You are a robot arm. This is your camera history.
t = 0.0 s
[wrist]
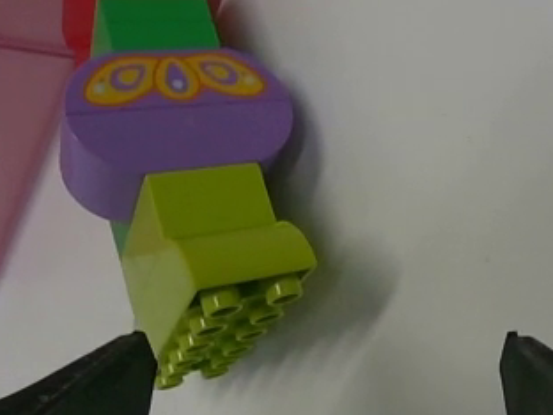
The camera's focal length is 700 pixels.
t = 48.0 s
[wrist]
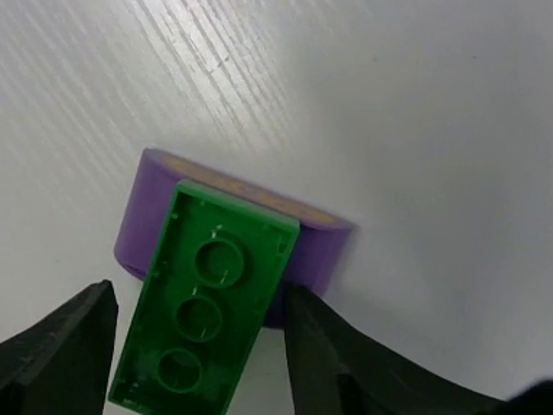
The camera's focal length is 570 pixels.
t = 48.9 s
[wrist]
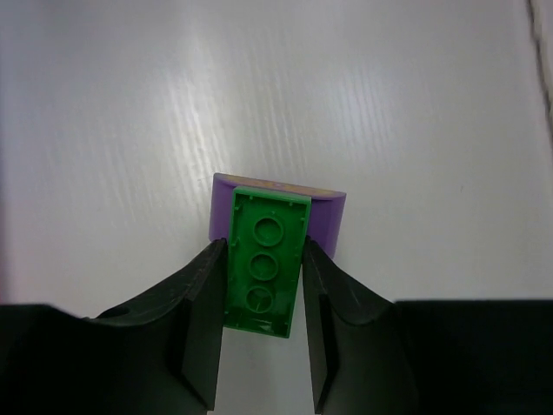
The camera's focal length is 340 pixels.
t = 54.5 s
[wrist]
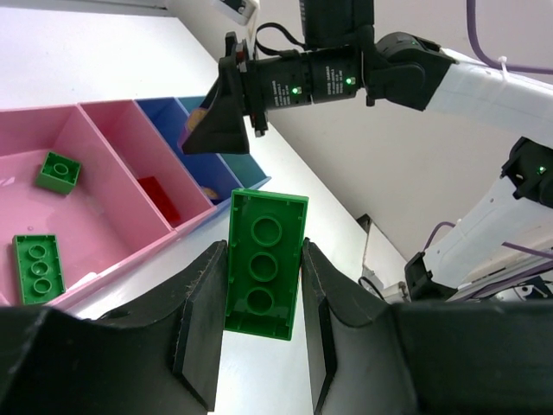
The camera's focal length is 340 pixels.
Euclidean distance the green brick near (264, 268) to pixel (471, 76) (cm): 32.6
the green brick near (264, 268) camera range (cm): 14.5
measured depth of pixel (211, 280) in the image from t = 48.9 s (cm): 10.8
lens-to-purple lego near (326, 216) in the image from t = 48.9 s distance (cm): 14.7
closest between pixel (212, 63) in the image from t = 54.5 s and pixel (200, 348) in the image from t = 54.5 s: pixel (200, 348) in the image from t = 54.5 s
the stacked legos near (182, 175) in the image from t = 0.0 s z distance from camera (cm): 18.8
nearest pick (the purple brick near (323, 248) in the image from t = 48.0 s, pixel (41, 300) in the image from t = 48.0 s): purple brick near (323, 248) in the image from t = 48.0 s
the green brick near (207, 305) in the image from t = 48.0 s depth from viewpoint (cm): 13.7
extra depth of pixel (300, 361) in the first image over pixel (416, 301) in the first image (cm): 3.3
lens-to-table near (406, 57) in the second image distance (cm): 15.5
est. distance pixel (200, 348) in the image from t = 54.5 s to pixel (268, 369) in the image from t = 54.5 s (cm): 36.6
